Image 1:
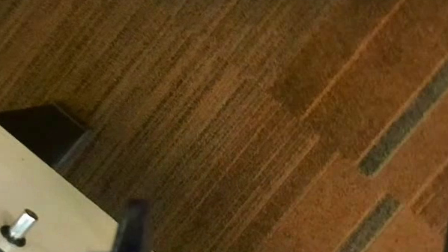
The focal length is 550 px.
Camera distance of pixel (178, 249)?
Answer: Along the camera's viewing axis, pixel (178, 249) is 4.4 feet out.
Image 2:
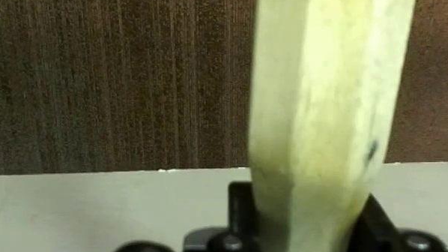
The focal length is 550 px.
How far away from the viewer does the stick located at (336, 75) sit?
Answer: The range from the camera to the stick located at (336, 75) is 0.4 feet.
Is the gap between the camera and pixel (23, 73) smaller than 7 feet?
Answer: Yes
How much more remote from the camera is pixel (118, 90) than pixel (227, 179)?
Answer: The distance from the camera to pixel (118, 90) exceeds that to pixel (227, 179) by 1.9 feet.
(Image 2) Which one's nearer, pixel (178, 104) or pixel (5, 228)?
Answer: Comparing pixel (178, 104) with pixel (5, 228), the nearer to the camera is pixel (5, 228).
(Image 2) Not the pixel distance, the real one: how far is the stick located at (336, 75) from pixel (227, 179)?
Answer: Between the stick located at (336, 75) and pixel (227, 179), the distance is 1.0 feet.
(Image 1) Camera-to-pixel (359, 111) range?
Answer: The z-distance from the camera to pixel (359, 111) is 4.5 feet.
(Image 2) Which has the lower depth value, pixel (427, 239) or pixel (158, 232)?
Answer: Of pixel (427, 239) and pixel (158, 232), the lower depth value goes to pixel (427, 239).
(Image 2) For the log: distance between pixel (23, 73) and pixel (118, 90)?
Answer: The Euclidean distance from pixel (23, 73) to pixel (118, 90) measures 0.5 feet.
